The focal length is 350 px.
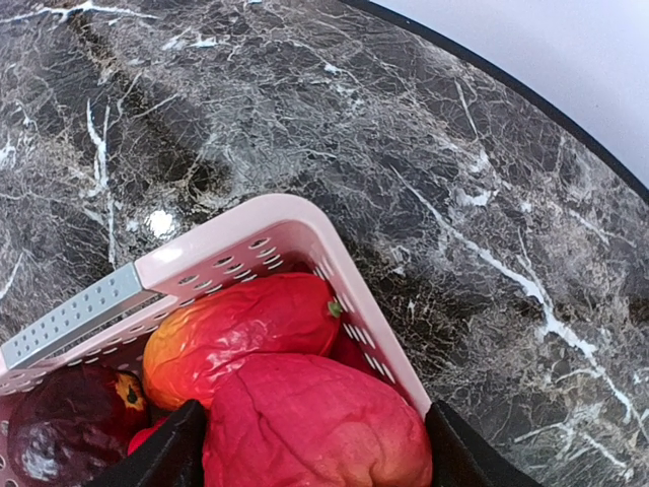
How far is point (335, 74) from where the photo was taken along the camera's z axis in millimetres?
213

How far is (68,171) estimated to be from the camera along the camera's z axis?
0.652ft

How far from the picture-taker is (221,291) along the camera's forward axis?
13.7cm

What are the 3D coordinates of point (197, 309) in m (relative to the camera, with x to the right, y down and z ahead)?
(-0.048, 0.027, 0.134)

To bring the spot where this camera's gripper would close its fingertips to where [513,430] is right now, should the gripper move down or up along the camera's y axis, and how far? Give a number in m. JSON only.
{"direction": "down", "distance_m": 0.068}

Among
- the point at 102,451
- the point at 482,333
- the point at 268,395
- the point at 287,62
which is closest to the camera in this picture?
the point at 268,395

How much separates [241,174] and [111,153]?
96 millimetres

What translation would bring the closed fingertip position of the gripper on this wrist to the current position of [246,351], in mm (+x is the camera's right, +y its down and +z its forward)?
(-25, -13, 28)

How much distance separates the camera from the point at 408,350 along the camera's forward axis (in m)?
0.18

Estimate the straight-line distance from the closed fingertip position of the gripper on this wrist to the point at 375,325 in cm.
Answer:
3.4

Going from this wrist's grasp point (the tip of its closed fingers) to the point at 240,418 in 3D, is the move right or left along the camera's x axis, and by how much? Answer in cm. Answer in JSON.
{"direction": "left", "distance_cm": 1.8}

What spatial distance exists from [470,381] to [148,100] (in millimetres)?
277

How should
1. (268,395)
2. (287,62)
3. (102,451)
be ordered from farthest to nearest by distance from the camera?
(287,62) → (102,451) → (268,395)

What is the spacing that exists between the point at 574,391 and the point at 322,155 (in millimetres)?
236

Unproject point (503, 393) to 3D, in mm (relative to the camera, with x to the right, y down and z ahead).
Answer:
(117, 92, 181)

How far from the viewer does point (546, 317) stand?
0.19 m

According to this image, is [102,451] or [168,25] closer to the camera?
[102,451]

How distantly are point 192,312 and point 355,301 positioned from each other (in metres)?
0.07

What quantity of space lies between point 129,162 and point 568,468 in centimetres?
37.7

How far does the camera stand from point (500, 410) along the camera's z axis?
0.587ft

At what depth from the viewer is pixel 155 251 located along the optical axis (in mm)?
107

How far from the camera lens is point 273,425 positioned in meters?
0.07

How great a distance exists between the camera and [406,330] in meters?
0.19

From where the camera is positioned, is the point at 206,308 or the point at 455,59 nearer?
the point at 206,308

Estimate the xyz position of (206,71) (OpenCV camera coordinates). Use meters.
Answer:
(-0.075, -0.119, 0.212)

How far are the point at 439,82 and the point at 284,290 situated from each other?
0.603 feet
